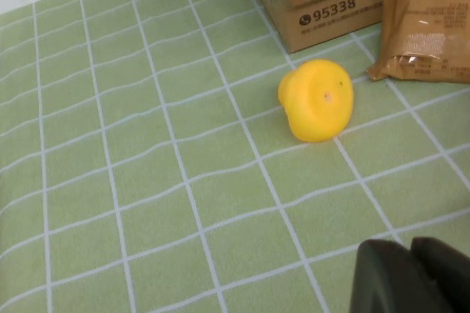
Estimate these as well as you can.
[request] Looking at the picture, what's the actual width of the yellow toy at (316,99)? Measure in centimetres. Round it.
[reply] It's about 4 centimetres across.
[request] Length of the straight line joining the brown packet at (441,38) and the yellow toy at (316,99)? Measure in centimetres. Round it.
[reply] Just about 9 centimetres.
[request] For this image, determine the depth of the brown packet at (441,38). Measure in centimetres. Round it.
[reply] Depth: 39 centimetres.
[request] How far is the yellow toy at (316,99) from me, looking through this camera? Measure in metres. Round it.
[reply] I'd estimate 0.38 metres.
